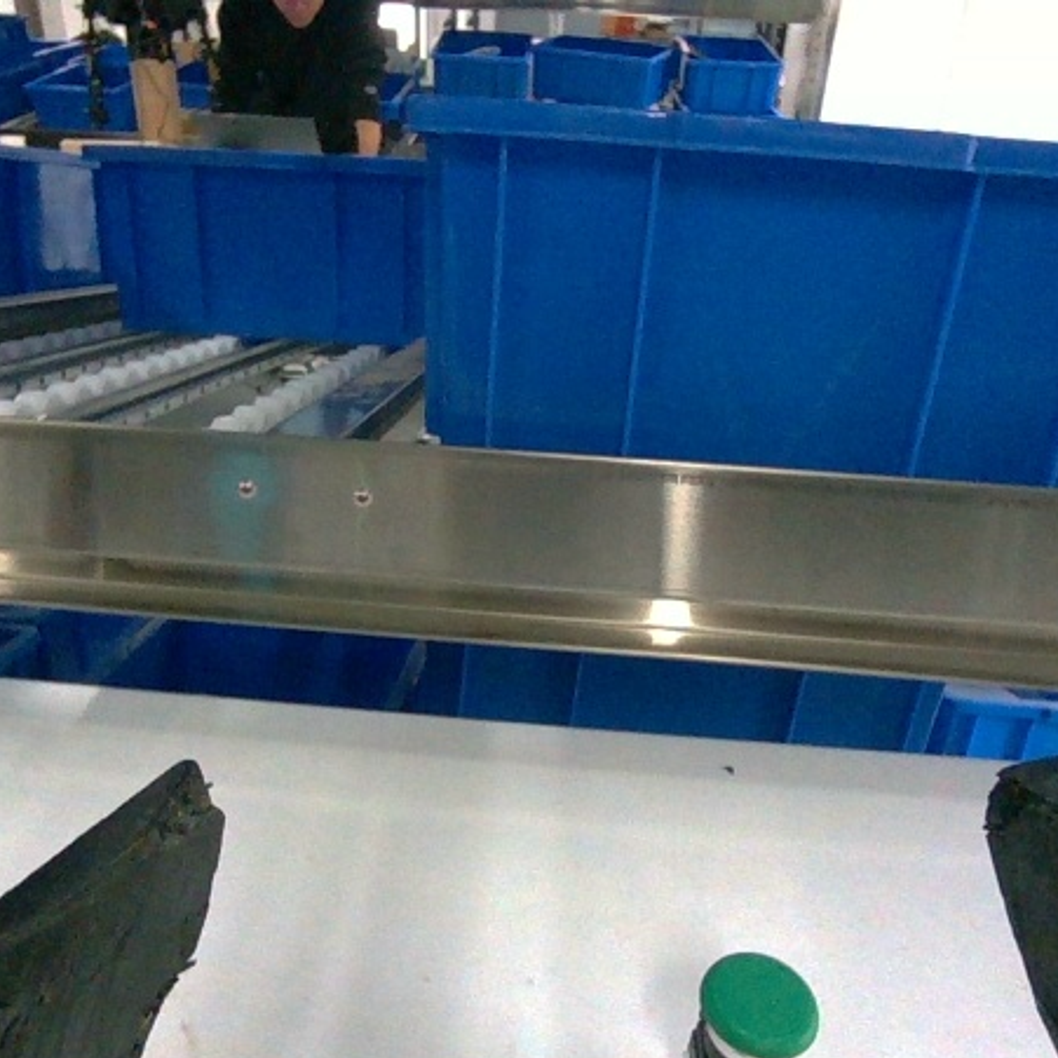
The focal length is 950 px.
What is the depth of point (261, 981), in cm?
38.9
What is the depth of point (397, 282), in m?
0.884
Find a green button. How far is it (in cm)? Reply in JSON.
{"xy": [761, 1007], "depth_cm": 30.4}
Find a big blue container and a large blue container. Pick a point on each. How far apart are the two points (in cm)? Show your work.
Big blue container: pixel (245, 245), depth ≈ 88.7 cm
Large blue container: pixel (10, 212), depth ≈ 96.8 cm
Offset across the image ≈ 27.1 cm
Depth offset = 96.8 − 88.7 = 8.1 cm
Straight-line distance = √(offset across the image² + depth offset²) = √(27.1² + 8.1²) = 28.3 cm
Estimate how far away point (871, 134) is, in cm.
38.3
